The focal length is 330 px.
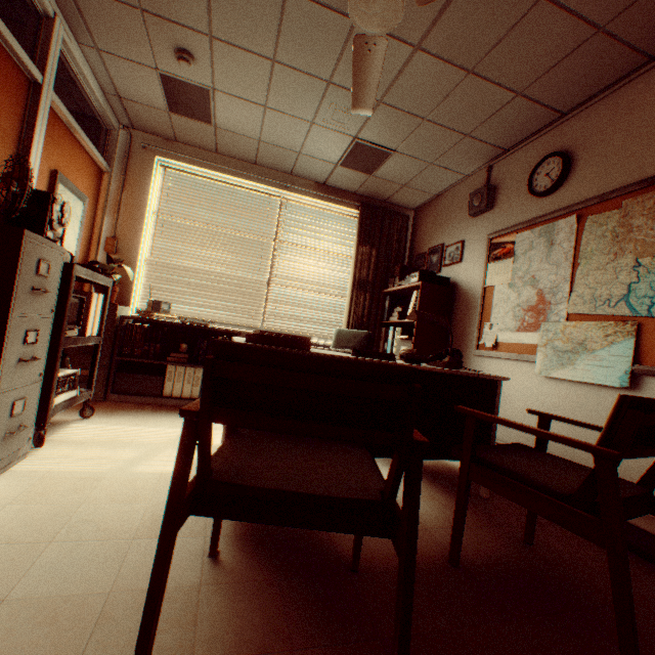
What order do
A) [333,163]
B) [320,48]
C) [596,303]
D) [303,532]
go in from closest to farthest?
1. [303,532]
2. [596,303]
3. [320,48]
4. [333,163]

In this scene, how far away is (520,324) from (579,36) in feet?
7.48

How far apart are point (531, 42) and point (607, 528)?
3.21 m

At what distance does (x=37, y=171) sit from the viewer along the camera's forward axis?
2.83m

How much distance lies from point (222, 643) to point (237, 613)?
0.42ft

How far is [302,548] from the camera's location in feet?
5.60

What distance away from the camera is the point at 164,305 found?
4328mm

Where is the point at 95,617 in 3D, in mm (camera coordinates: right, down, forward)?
(-822, 1029, 1161)

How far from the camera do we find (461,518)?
5.73 feet

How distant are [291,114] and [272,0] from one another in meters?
1.23

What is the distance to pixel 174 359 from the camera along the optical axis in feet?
13.8

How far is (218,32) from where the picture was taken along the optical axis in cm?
278

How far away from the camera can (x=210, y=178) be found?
4.86 metres

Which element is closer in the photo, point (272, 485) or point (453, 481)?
point (272, 485)

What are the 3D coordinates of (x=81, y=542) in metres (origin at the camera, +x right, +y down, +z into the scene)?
(-1.14, 1.00, 1.52)

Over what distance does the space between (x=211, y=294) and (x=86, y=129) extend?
259cm

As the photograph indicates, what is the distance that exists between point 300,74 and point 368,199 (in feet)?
8.42

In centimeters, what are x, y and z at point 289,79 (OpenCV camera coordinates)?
(-37, -241, 318)

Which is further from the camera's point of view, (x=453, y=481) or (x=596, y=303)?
(x=453, y=481)

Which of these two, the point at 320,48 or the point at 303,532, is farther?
the point at 320,48

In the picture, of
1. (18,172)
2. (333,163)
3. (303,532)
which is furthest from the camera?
(333,163)

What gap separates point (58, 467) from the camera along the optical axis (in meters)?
2.18

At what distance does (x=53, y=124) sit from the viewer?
3.08m
